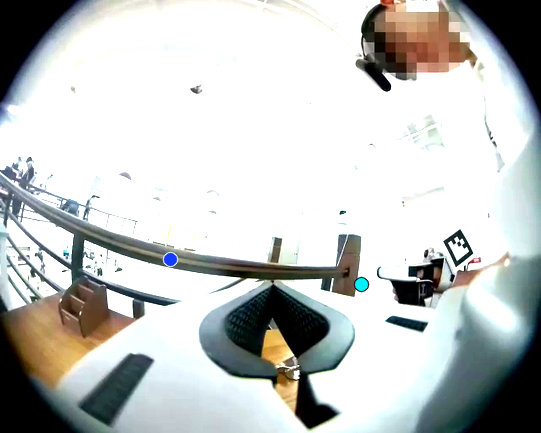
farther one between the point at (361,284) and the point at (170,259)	the point at (361,284)
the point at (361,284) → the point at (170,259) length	10.7 feet
